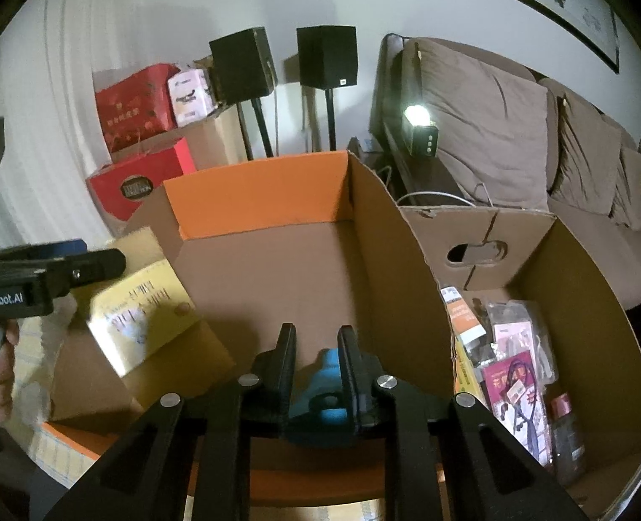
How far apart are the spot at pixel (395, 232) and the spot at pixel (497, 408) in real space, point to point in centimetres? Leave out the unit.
20.8

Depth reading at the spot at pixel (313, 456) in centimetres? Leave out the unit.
14.7

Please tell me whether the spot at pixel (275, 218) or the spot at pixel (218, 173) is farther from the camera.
spot at pixel (275, 218)

